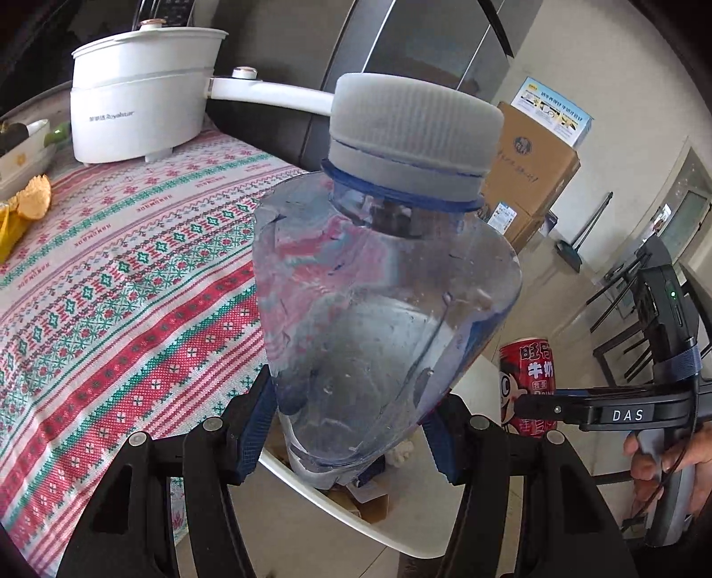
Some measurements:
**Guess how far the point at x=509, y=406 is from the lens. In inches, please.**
6.8 inches

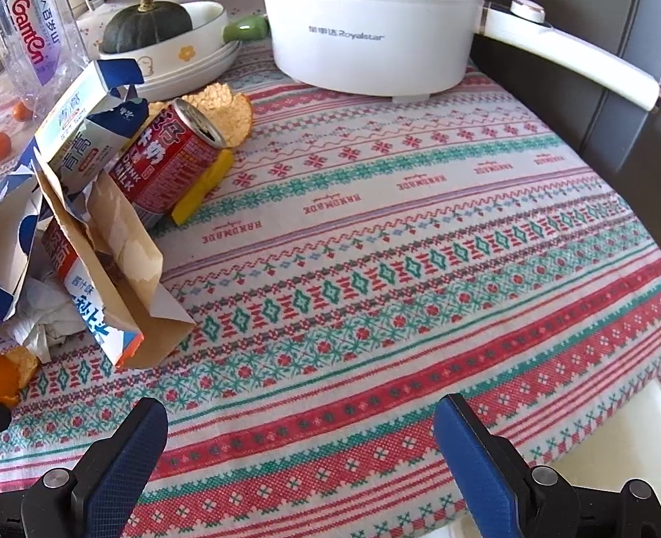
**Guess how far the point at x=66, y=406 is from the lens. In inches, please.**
6.5 inches

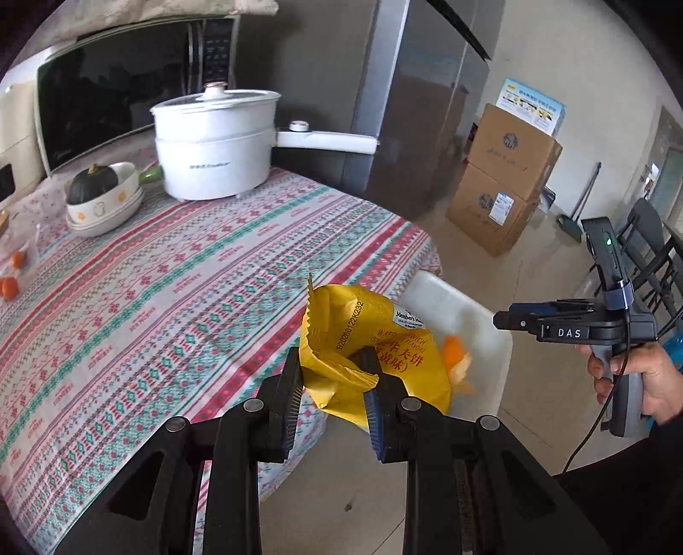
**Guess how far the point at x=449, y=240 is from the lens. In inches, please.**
39.9 inches

